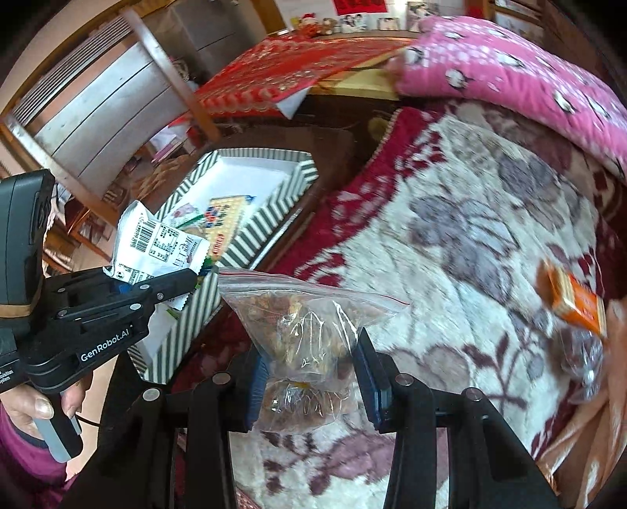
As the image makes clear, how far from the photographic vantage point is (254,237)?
254 millimetres

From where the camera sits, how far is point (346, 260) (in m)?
0.25

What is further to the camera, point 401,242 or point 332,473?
point 401,242

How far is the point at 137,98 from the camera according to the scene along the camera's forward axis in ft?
1.07

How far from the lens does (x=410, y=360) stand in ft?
0.59

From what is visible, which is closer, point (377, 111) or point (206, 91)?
point (377, 111)

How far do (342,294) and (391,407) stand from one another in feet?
0.20

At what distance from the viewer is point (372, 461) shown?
0.477 feet

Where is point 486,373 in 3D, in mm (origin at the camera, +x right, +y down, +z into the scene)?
(151, 88, 150)

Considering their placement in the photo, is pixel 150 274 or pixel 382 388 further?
pixel 150 274

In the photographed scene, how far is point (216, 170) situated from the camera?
396 mm

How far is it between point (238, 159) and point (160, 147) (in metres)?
1.67

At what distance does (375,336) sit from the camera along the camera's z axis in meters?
0.20

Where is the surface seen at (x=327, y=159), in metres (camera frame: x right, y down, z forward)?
(0.027, -0.160, 0.322)

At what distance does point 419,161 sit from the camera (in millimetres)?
280

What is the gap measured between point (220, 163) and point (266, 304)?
15.30 inches

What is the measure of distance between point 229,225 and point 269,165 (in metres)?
0.13
